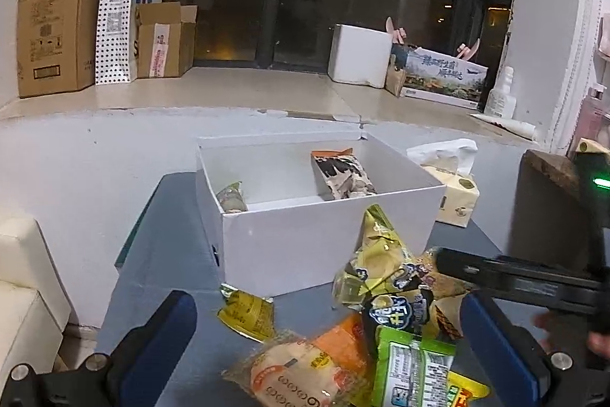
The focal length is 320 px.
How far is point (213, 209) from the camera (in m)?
0.312
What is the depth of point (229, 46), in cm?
96.2
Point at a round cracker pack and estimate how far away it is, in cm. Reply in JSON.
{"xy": [295, 381], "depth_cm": 22.6}
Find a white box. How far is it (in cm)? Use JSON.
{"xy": [321, 240], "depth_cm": 33.6}
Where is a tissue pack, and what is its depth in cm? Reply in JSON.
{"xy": [457, 193], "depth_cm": 51.3}
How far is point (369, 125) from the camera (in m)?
0.611
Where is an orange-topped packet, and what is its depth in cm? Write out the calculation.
Location: (342, 175)
Endpoints: (325, 182), (360, 163)
Apparent size = √((360 - 325)² + (182 - 163)²) = 40 px
True size ≈ 6.2 cm
Depth = focal length · true size / apparent size = 320 · 6.2 / 40 = 49.6 cm
